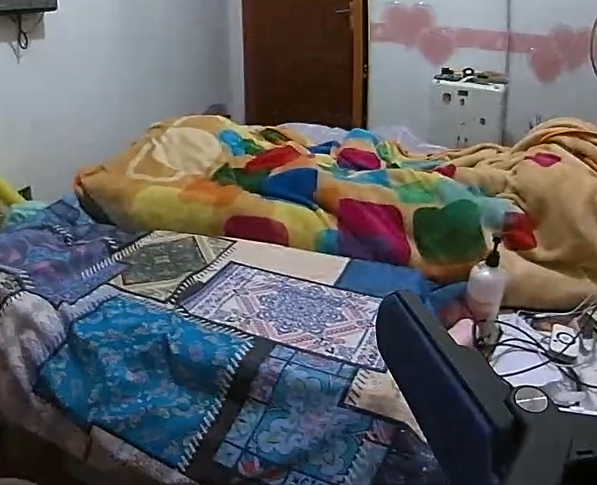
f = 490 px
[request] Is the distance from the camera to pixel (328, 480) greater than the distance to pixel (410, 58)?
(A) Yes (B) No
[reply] (B)
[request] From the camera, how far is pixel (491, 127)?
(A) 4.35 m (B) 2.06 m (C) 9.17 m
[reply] (B)
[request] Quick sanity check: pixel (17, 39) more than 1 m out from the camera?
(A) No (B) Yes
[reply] (B)
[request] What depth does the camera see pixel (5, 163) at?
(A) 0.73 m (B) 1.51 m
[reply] (B)
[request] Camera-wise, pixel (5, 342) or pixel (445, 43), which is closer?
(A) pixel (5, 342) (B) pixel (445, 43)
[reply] (A)
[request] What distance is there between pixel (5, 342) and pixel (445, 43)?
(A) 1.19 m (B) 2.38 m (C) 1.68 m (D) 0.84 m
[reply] (B)
